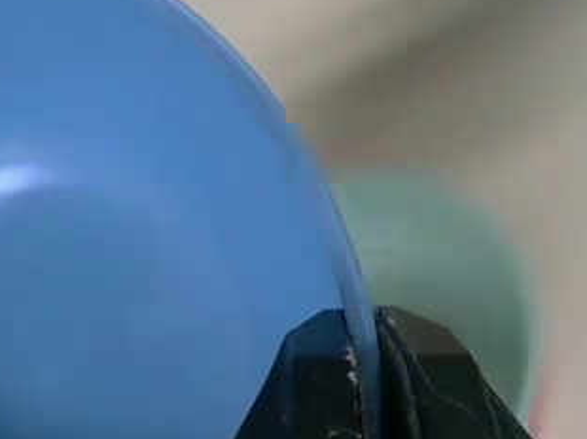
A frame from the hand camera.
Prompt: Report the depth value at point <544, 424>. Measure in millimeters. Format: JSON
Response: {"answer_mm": 223}

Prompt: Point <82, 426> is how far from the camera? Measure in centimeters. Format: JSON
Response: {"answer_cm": 13.0}

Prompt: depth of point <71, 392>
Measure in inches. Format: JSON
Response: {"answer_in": 5.2}

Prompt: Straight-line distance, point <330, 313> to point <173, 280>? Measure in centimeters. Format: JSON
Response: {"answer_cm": 4.8}

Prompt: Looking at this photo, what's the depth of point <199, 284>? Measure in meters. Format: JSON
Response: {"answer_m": 0.123}

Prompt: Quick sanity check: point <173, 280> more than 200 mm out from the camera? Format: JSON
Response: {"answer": false}

